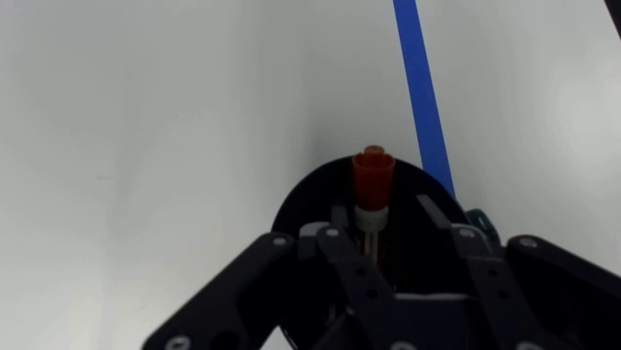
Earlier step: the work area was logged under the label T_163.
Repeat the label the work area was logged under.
The work area was logged under the label T_163.
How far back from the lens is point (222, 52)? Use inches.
Approx. 11.2 inches.
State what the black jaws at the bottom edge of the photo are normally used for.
They are used for gripping and holding objects.
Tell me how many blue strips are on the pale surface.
There is one blue strip.
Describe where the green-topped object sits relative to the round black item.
The top is orange-red, not green; it's inside the black item.
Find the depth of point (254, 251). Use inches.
Approx. 4.5 inches.
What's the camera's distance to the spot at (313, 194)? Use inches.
Approx. 7.4 inches.
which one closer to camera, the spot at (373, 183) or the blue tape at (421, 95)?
The spot at (373, 183).
